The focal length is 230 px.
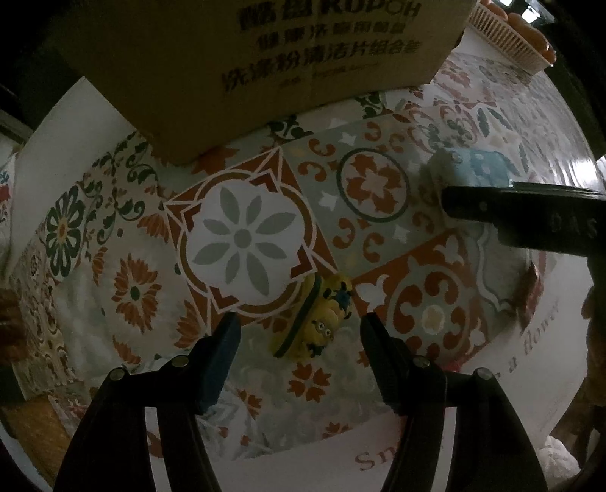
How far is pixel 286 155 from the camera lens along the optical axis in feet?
0.48

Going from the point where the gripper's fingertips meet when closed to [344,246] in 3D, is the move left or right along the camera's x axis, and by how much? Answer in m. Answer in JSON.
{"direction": "right", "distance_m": 0.027}

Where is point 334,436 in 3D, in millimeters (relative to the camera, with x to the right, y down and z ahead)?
(24, 128, 129)

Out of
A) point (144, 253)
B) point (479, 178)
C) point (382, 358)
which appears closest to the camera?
point (382, 358)

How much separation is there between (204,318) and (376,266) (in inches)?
4.47

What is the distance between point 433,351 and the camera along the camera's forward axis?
0.13 m

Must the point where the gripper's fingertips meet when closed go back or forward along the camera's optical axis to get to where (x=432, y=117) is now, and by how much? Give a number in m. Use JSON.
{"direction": "forward", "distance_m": 0.019}

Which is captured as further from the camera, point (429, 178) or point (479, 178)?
point (429, 178)

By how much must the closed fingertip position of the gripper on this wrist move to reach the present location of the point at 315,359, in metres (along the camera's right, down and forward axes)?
(0.009, 0.028, 0.004)

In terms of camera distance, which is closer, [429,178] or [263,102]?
[263,102]

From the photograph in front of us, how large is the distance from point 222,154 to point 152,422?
0.22 metres

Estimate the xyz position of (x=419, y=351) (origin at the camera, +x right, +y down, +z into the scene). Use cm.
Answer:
(8.0, 6.3, 13.4)

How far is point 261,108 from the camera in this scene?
12.3 centimetres

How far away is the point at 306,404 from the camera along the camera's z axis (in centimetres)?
13.1

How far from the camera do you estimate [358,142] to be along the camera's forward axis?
0.480 ft

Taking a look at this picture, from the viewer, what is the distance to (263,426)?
13.0 centimetres

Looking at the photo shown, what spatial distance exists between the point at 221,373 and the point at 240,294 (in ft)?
0.20

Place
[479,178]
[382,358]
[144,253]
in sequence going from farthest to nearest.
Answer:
1. [144,253]
2. [479,178]
3. [382,358]

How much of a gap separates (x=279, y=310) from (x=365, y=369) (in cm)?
6.8

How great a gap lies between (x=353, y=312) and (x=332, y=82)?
0.15 meters

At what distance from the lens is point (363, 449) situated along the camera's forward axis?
127 millimetres

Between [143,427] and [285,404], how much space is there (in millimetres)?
98

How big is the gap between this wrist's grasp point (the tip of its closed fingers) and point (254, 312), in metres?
0.03

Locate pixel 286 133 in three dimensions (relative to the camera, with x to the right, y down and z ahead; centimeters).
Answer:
(-1.0, -8.7, 14.7)

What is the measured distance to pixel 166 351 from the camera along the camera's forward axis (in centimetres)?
13.4

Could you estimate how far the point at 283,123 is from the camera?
14.8cm
